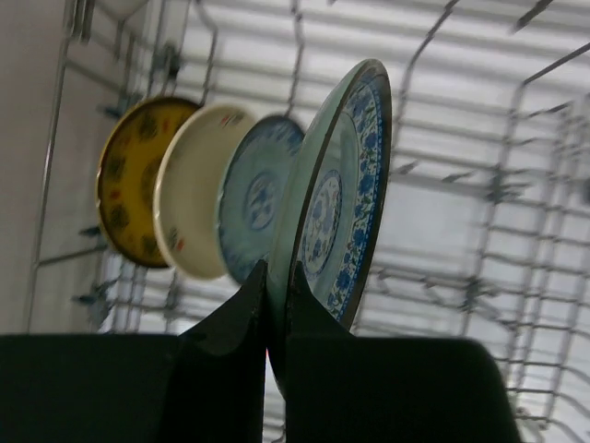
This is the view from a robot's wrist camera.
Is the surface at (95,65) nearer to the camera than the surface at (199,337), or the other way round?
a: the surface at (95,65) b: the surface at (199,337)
b

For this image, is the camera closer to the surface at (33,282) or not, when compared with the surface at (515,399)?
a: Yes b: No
a

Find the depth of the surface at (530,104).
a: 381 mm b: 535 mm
a

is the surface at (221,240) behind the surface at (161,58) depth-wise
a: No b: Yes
a

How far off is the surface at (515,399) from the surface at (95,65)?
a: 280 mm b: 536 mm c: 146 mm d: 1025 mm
b

